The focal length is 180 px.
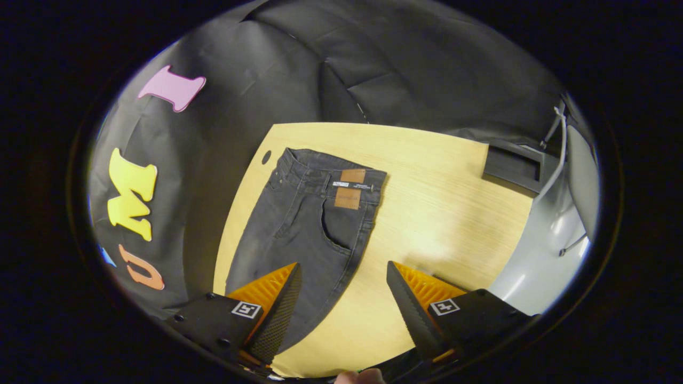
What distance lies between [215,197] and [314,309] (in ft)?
1.909

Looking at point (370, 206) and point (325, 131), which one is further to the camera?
point (325, 131)

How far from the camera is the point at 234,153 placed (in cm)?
53.9

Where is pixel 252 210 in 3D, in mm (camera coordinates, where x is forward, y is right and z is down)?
(448, -262, 48)

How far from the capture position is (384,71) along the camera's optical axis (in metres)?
0.530

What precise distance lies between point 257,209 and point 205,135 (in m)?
0.369

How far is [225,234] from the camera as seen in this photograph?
0.579m

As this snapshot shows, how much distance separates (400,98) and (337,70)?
0.343 metres

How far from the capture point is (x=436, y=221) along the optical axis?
18.8 centimetres

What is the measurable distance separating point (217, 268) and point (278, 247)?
582mm

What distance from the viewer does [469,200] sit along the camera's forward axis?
0.169 metres

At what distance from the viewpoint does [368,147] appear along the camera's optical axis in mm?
284

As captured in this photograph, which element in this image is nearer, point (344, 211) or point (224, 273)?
point (344, 211)

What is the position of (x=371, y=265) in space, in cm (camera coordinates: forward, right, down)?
(21.7, 4.0, 10.9)

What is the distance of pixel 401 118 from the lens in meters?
0.823

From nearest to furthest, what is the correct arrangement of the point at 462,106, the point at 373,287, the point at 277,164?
the point at 373,287, the point at 277,164, the point at 462,106

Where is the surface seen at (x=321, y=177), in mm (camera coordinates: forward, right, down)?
(307, -38, -40)

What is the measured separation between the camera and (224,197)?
570 millimetres

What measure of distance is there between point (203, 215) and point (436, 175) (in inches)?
29.69

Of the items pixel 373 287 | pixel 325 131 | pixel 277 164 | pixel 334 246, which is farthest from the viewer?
pixel 277 164

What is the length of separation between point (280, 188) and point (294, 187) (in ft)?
0.180

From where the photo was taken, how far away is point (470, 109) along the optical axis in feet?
1.870
